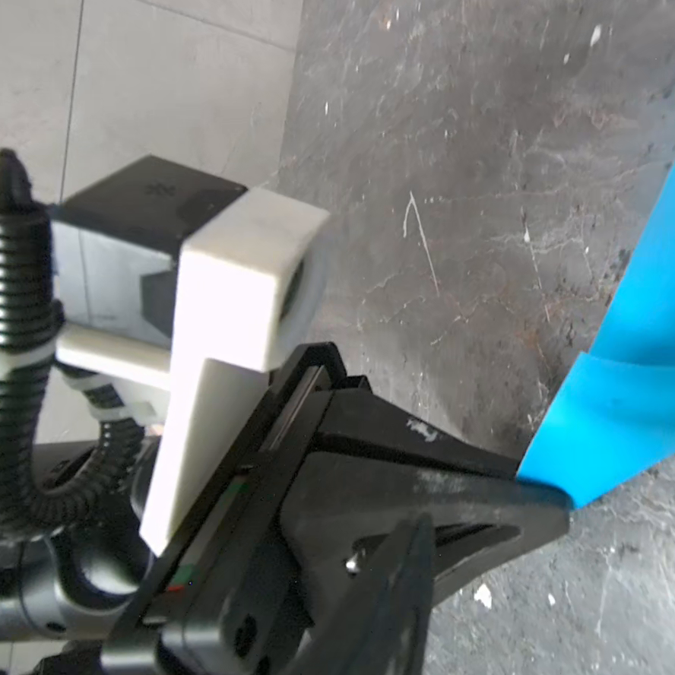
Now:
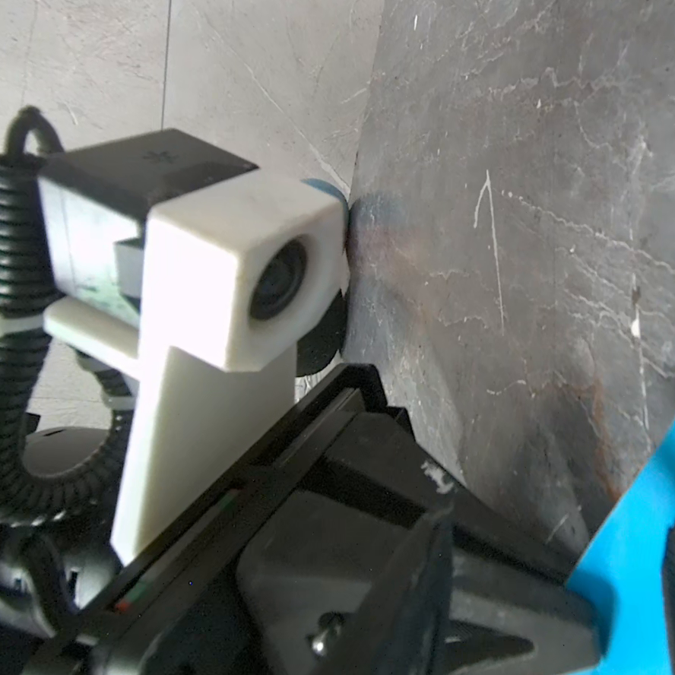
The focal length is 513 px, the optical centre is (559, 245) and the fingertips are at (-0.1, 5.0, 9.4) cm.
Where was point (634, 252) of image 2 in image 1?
[520, 195]
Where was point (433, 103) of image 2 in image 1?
[353, 163]
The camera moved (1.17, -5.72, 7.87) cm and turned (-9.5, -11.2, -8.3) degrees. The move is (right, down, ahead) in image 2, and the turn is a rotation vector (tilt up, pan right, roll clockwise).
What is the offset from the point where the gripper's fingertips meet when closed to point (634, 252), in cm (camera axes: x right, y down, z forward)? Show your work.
Same point in image 1: (520, 195)
Lens distortion: small
With the camera's turn undone = (520, 195) rotated by (9.5, 11.2, 8.3) degrees = (635, 108)
Shift in y = 108 − 252 = -144 px
Pixels from centre = 108 − 245 = -137 px
Depth = (focal length × move down − pixels from centre × move ahead) / shift = (513 × (-5.72) − (-137) × 7.87) / (-144) = (-2934.36 − (-1078.19)) / (-144) = -1856.17 / (-144) = 12.9 cm
Right of the camera = (x − centre x) × depth / focal length = (634 − 559) × 12.9 / 513 = 1.9 cm
Down from the camera = (y − centre y) × depth / focal length = (252 − 245) × 12.9 / 513 = 0.2 cm
Offset = (right, down, depth) − fingertips = (1.9, 0.2, 12.9) − (-0.1, 5.0, 9.4) = (2.0, -4.8, 3.5) cm
Between the fingers? no
